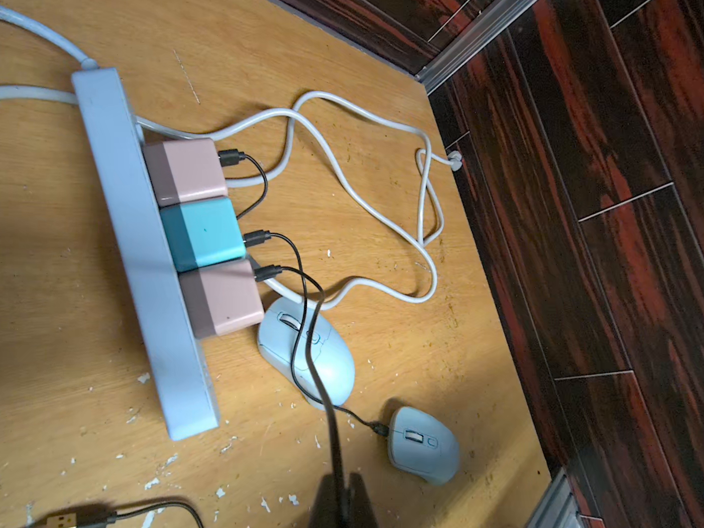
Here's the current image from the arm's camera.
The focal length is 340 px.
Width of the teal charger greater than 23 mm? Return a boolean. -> true
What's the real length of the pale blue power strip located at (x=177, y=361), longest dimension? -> ~217 mm
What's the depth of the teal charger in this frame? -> ~217 mm
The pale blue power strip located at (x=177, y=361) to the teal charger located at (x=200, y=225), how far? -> ~81 mm
